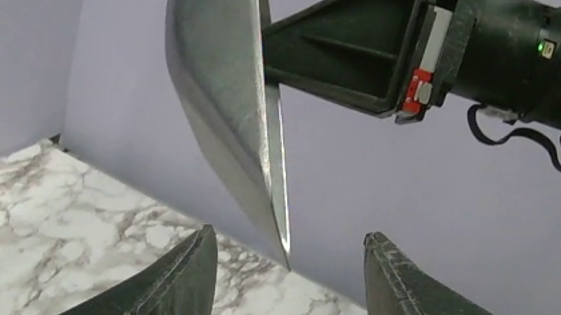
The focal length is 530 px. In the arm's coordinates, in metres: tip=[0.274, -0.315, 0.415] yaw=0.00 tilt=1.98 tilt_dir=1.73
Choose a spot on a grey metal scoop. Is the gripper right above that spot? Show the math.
Grey metal scoop: pixel (217, 19)
Where the gripper would land: below the picture
Error right in the picture ≈ -0.043 m
Error up in the picture ≈ 0.066 m
Picture right, in the arm's axes = (cos(yaw), sin(yaw)) = (cos(0.00), sin(0.00)) = (1.000, 0.000)
Picture up, in the arm's axes = (-sin(yaw), cos(yaw)) = (0.000, 1.000)
Move = error right * picture right + error up * picture up = -0.043 * (1.000, 0.000) + 0.066 * (0.000, 1.000) = (-0.043, 0.066) m
Goal = tip + move = (0.274, -0.315) + (-0.043, 0.066) = (0.231, -0.249) m
Distance to move = sqrt((-0.043)^2 + 0.066^2) = 0.079 m
Lined up (within 0.02 m)? 0.079 >= 0.02, so no
